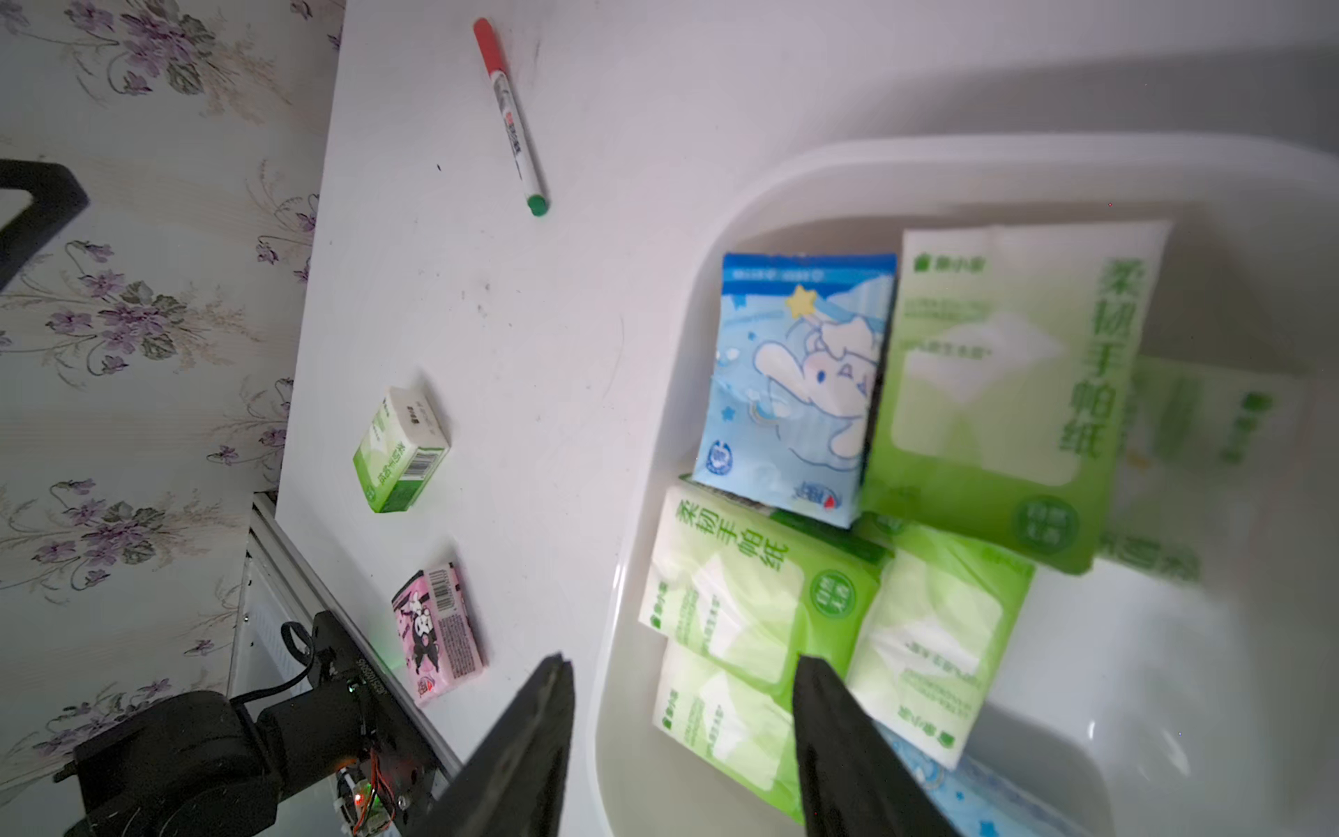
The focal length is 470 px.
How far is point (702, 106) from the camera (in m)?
0.22
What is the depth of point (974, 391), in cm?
11.2
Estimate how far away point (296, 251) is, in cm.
50.6
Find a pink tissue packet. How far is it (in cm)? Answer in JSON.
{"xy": [439, 643], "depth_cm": 29.7}
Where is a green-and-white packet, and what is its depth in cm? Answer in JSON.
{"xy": [936, 629], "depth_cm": 14.2}
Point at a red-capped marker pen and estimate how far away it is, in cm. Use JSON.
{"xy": [485, 36], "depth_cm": 29.8}
